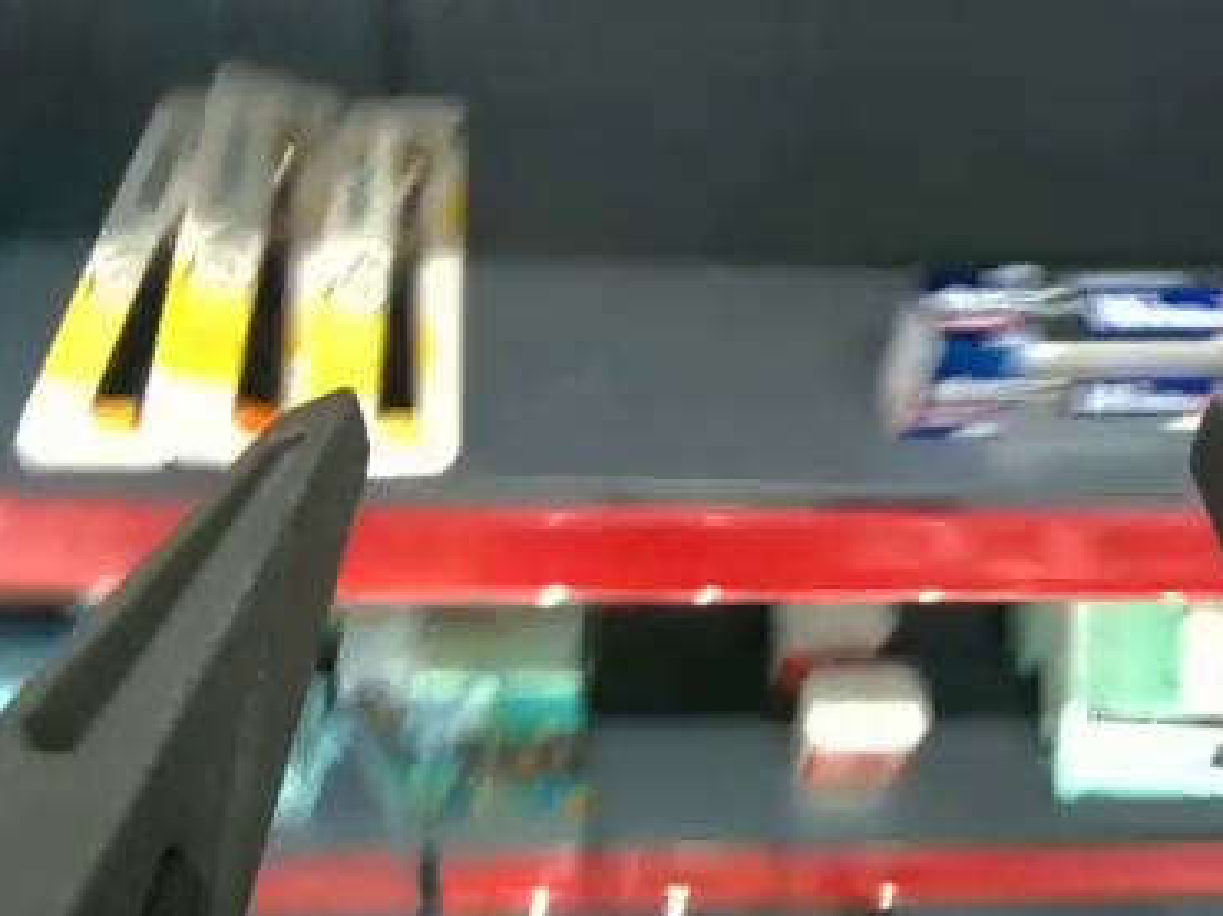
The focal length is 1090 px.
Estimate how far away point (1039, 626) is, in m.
0.816
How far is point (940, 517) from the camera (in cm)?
41.5
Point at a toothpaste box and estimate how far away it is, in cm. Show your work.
Location: (1026, 342)
Edge pixels: (1180, 272), (1180, 428)
Apparent span = 428 - 272 = 156 px
Real span: about 6.3 cm
Depth = focal length * real span / apparent span = 1090 * 6.3 / 156 = 44.0 cm
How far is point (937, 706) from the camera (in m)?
0.814
